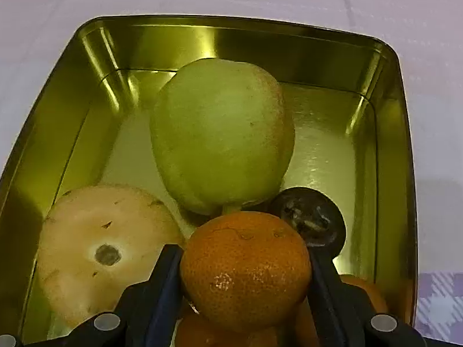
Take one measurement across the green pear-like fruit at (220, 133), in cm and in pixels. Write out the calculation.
Real size ≈ 6.0 cm
Endpoints: (153, 148), (291, 118)
Apparent size = √((291 − 153)² + (148 − 118)²) = 141 px
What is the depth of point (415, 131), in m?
0.196
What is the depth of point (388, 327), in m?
0.073
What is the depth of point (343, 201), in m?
0.177
